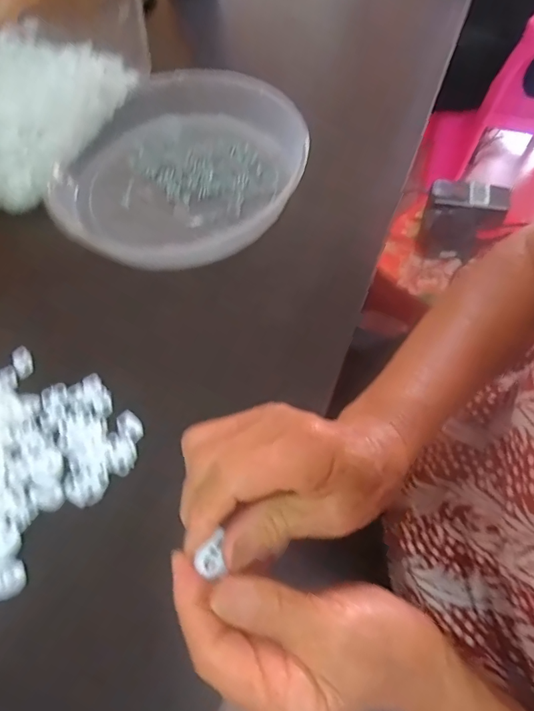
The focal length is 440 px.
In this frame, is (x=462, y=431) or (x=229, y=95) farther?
(x=229, y=95)

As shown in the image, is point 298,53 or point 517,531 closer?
point 517,531

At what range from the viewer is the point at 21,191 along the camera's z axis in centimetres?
41.6

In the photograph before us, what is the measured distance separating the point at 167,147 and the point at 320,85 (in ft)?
0.966

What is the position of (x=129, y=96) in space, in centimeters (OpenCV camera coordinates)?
(-14.3, -27.0, 45.9)

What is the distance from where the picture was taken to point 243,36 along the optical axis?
2.072 ft

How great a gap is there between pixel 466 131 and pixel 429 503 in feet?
3.097

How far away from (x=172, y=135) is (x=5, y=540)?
1.268 feet

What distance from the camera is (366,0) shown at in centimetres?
56.1

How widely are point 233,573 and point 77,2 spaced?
2.651ft

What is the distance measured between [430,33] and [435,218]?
10.49 inches

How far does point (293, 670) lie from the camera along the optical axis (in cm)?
18.1

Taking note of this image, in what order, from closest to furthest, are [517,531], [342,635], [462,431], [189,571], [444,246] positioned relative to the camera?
[342,635]
[189,571]
[517,531]
[462,431]
[444,246]

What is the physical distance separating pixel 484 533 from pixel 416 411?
0.338 ft

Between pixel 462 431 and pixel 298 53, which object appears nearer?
pixel 462 431

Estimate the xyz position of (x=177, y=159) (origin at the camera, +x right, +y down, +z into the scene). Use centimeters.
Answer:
(-8.9, -19.6, 44.0)

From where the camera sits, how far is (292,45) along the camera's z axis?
60.1 centimetres

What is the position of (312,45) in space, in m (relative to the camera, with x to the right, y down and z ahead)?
(0.062, -0.419, 0.595)

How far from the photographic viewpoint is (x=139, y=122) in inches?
17.84

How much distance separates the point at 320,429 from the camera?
20.3 cm

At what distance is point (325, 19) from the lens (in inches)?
22.79

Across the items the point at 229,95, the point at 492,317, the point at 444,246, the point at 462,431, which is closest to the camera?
the point at 492,317

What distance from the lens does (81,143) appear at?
0.452 m
